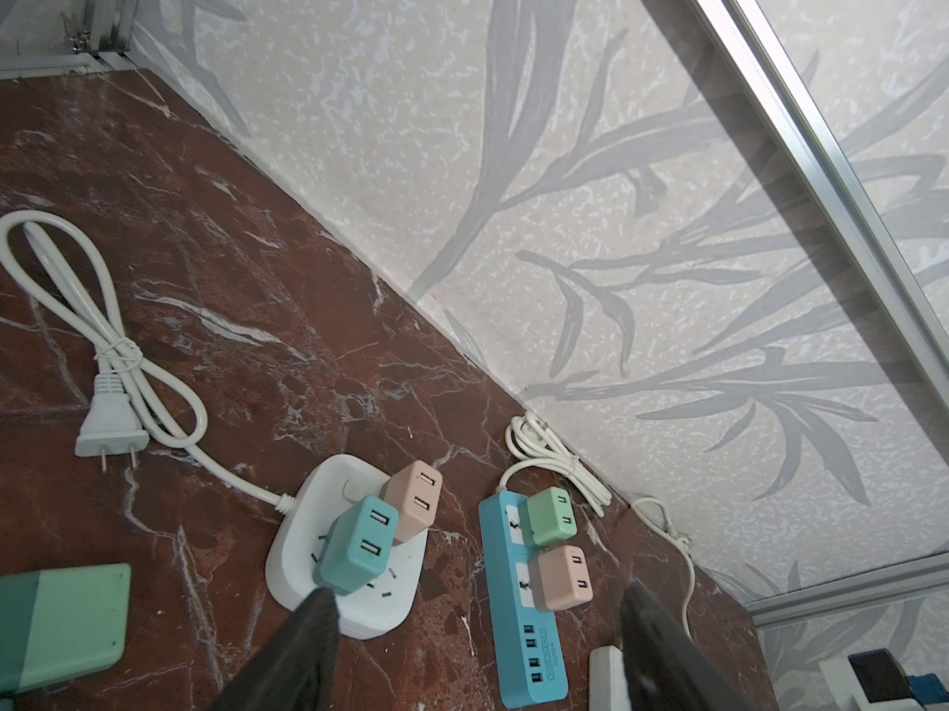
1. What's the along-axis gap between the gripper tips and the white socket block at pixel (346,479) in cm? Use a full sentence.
Moving straight along its axis, the tool tip reaches the level of the white socket block at pixel (346,479) after 17.9 centimeters.
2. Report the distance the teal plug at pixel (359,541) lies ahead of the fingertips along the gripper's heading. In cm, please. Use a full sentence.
The remaining forward travel before the fingers are even with the teal plug at pixel (359,541) is 11.1 centimeters.
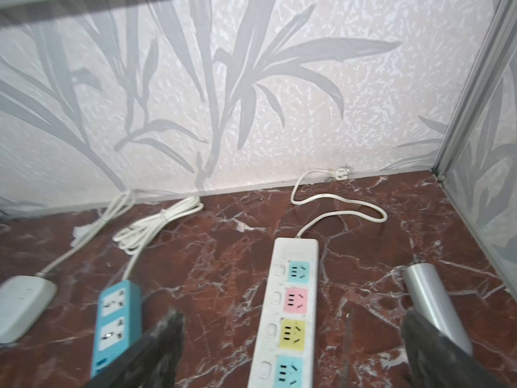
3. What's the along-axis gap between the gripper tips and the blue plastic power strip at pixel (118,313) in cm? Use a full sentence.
Moving straight along its axis, the tool tip reaches the level of the blue plastic power strip at pixel (118,313) after 17.7 centimeters.
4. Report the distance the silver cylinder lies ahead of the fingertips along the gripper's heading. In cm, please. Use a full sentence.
The remaining forward travel before the fingers are even with the silver cylinder is 14.3 centimeters.
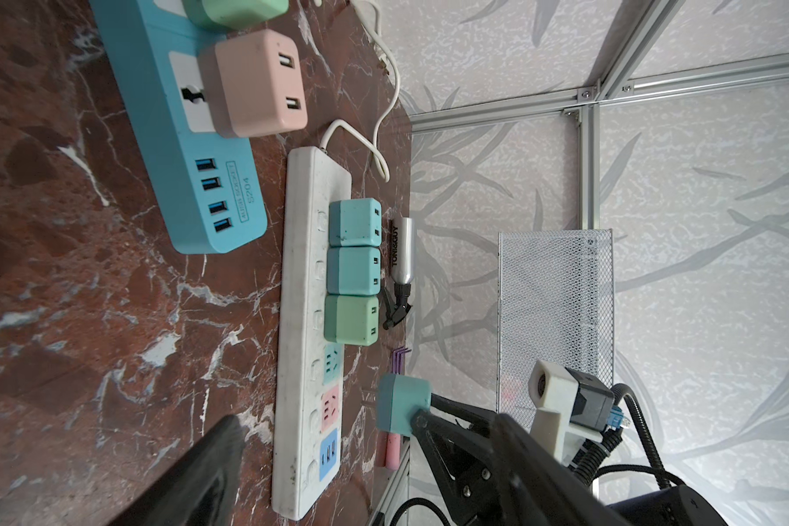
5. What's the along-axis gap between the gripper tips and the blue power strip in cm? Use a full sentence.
Moving straight along its axis, the tool tip reaches the level of the blue power strip after 10.5 centimeters.
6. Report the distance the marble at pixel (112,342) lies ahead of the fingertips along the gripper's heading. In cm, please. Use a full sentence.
The remaining forward travel before the fingers are even with the marble at pixel (112,342) is 5.5 centimeters.
